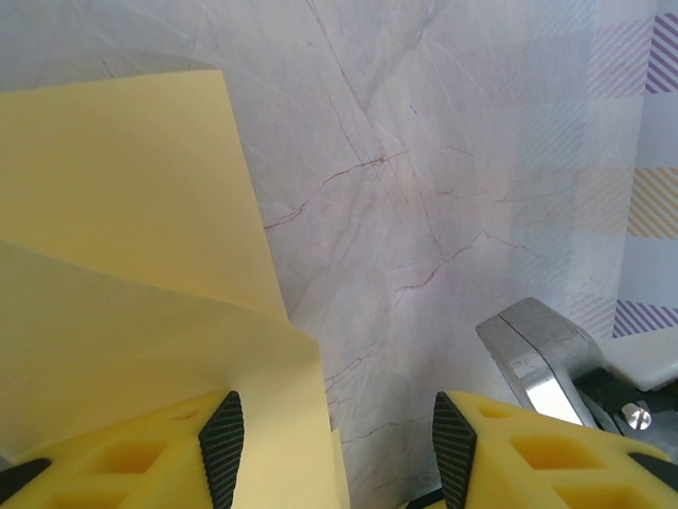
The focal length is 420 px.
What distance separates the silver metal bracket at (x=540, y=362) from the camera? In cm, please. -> It's about 11.3 centimeters away.
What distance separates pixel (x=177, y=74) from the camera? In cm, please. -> It's about 7.8 centimeters away.
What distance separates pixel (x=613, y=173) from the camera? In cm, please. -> It's about 39.4 centimeters away.
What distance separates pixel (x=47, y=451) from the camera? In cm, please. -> It's about 6.5 centimeters away.
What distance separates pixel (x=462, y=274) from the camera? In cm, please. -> It's about 18.0 centimeters away.
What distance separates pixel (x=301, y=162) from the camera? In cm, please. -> It's about 10.4 centimeters away.
